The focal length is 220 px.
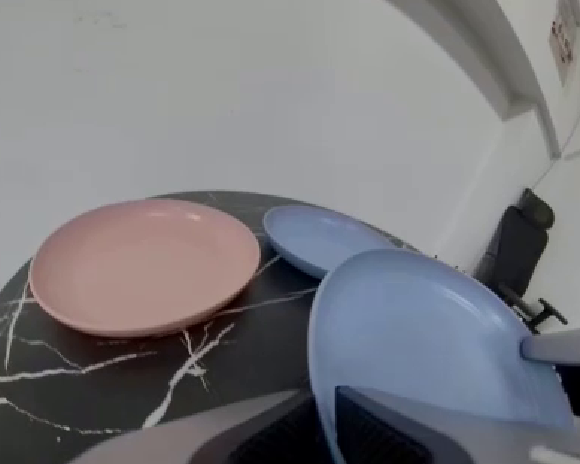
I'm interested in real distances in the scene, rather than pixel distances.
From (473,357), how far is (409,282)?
0.324ft

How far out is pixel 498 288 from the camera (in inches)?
32.53

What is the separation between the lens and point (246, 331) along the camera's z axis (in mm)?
190

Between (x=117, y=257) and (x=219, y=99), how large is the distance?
0.388 metres

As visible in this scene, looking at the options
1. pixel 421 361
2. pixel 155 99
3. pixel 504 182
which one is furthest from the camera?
pixel 504 182

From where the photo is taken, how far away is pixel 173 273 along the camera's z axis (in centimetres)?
23.5

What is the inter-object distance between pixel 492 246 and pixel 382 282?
4.659ft

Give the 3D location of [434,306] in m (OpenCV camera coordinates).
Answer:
(0.143, 0.069, 0.185)

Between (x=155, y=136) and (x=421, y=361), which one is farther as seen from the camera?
(x=155, y=136)

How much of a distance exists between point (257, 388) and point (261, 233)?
10.48 inches

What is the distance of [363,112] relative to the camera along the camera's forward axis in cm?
57.9

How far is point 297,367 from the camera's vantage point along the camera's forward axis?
0.166 meters

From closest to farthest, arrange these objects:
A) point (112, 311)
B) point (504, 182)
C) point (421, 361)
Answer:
point (421, 361), point (112, 311), point (504, 182)

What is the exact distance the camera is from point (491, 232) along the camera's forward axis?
100.1cm

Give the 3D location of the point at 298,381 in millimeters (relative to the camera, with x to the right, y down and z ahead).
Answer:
(5, 119, 154)

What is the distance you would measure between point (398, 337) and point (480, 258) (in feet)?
4.643

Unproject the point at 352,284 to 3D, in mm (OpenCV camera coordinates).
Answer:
(50, 41, 171)

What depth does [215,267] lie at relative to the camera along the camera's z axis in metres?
0.257

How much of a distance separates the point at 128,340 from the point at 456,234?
128.5cm

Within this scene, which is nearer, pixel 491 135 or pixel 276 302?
pixel 276 302

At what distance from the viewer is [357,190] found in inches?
26.78

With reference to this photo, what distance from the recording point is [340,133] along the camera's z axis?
587 mm

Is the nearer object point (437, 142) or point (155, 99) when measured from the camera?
point (155, 99)
